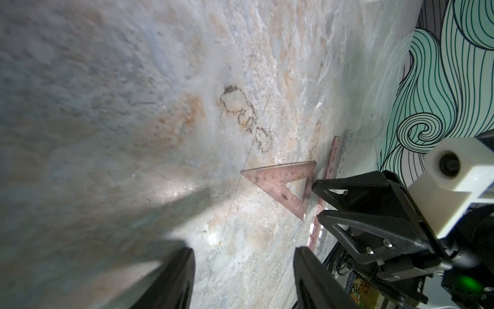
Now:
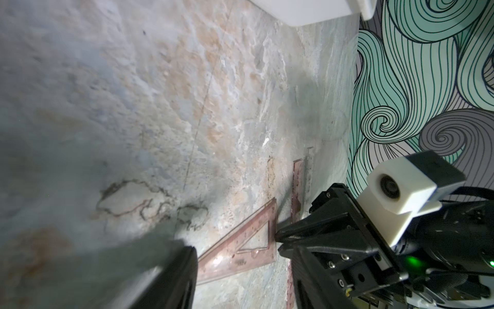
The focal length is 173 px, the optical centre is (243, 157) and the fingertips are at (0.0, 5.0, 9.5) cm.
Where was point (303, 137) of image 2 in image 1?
[346, 117]
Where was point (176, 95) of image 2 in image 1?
[274, 34]
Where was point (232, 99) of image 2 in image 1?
[305, 54]
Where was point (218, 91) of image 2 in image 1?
[298, 42]
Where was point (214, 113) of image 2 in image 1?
[292, 61]
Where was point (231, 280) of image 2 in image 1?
[273, 212]
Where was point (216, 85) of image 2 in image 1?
[297, 36]
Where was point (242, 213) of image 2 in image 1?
[291, 159]
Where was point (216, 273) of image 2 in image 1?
[268, 189]
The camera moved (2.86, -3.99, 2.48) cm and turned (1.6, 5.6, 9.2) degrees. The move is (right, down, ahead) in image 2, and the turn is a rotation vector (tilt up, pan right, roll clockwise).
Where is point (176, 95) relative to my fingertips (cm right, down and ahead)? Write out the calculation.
Same point in image 1: (274, 34)
Lens distortion: small
Without the rotation = (274, 34) rotated by (-1.6, -5.6, -9.2) degrees = (237, 40)
Parallax in x = 237 - 176 = 61 px
Pixels from centre = 237 - 243 = -6 px
Depth = (focal length · move right - pixels from centre · move ahead) / parallax = (173 · 2.86 - (-6) · 2.48) / 61 = (494.78 - (-14.88)) / 61 = 509.66 / 61 = 8.4 cm
Right of the camera ≈ -3.2 cm
Down from the camera ≈ -2.8 cm
Offset = (right, down, depth) - fingertips = (-3.2, -2.8, 8.4) - (0.0, 5.0, 9.5) = (-3.2, -7.8, -1.1) cm
Between the fingers? no
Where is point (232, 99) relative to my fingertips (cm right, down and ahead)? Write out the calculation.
Same point in image 1: (305, 54)
Lens distortion: small, but non-square pixels can throw off triangulation
Depth by eye ≈ 11.1 cm
Right of the camera ≈ -0.7 cm
Down from the camera ≈ -3.5 cm
Offset = (right, down, depth) - fingertips = (-0.7, -3.5, 11.1) - (0.0, 5.0, 9.5) = (-0.7, -8.5, 1.6) cm
Between the fingers? no
